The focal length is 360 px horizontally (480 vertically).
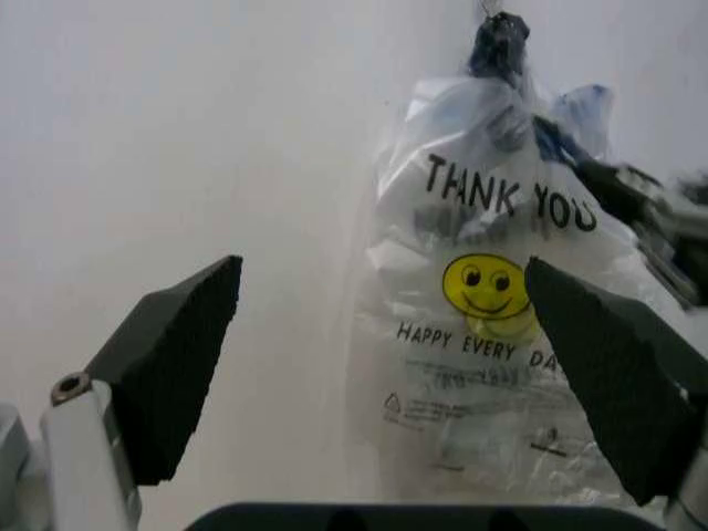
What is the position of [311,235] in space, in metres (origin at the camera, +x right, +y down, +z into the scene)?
(-0.047, -0.029, 0.414)

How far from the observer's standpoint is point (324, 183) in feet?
1.352

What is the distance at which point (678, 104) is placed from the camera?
0.518m

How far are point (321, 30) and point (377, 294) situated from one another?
22.8cm

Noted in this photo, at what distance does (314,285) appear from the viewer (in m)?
0.421

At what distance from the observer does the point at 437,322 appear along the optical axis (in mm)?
420

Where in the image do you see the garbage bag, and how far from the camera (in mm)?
(498, 321), 429 mm

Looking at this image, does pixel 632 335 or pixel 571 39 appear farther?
pixel 571 39

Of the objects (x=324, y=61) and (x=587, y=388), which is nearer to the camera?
(x=587, y=388)

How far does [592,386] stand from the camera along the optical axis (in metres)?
0.094

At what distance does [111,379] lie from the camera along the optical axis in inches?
2.92

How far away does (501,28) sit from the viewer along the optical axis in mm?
408

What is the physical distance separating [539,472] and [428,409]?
0.138 m

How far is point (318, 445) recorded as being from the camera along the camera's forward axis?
0.442 meters

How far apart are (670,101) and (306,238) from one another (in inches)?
21.30

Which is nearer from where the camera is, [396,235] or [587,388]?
[587,388]

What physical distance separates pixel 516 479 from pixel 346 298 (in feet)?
0.830

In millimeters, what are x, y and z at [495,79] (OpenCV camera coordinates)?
(165, -164, 414)
